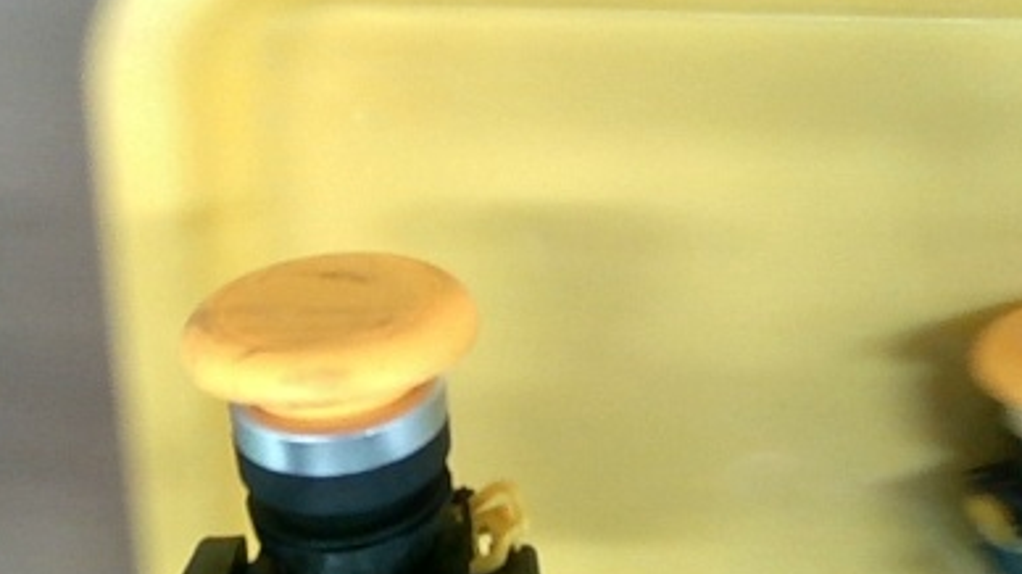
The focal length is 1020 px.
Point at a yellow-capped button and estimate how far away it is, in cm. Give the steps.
Location: (320, 340)
Edges: (183, 340), (472, 340)
Apparent span = 472 − 183 = 289 px
Actual span ≈ 3.9 cm
Distance = focal length × actual span / apparent span = 1020 × 3.9 / 289 = 13.8 cm
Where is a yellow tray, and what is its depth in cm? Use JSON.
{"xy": [736, 148], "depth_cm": 21.1}
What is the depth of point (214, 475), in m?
0.216
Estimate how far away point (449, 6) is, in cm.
20.1
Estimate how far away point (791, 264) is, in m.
0.220
